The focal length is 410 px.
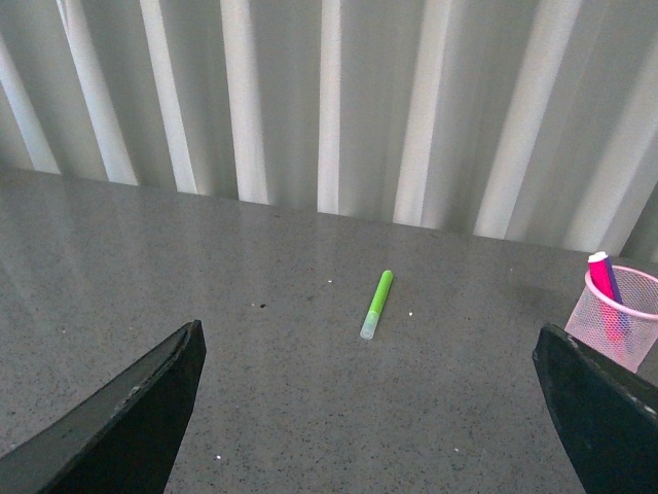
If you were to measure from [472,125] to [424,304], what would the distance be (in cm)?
30.1

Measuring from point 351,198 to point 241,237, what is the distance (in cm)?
20.6

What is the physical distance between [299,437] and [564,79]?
56.9 centimetres

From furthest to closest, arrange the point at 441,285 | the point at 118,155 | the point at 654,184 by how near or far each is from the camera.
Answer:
the point at 118,155 > the point at 654,184 > the point at 441,285

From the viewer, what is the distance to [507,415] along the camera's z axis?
401mm

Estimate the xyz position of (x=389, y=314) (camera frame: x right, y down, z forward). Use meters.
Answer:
(0.077, 0.078, 0.522)

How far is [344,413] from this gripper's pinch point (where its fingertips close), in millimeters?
322

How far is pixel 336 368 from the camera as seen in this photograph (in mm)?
442

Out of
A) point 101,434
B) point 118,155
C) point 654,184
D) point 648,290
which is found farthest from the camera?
point 118,155

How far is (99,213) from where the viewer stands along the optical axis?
2.387ft

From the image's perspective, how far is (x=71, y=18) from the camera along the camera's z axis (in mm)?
655

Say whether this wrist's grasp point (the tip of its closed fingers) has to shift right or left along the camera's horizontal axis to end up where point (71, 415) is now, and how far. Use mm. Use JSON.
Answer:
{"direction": "left", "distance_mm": 51}

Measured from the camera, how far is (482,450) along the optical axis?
0.37m

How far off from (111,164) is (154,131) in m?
0.12

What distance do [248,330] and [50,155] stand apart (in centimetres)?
66.3

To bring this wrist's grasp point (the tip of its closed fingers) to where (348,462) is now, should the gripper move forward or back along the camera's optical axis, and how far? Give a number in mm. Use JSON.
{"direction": "forward", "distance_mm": 251}

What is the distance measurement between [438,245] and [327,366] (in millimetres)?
325

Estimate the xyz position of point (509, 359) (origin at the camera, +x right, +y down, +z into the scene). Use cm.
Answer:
(20.6, 12.2, 46.5)

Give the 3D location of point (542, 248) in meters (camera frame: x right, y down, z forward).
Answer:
(0.358, -0.007, 0.683)

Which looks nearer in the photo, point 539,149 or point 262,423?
point 262,423

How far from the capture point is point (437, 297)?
0.55m

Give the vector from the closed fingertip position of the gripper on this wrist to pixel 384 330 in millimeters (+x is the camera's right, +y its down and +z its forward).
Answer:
(58, 73, 394)

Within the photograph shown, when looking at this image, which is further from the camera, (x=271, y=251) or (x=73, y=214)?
(x=73, y=214)

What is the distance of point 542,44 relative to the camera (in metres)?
0.54

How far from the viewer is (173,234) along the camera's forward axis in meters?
0.67

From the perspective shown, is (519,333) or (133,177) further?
(133,177)

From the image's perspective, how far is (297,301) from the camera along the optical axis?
53.7 cm
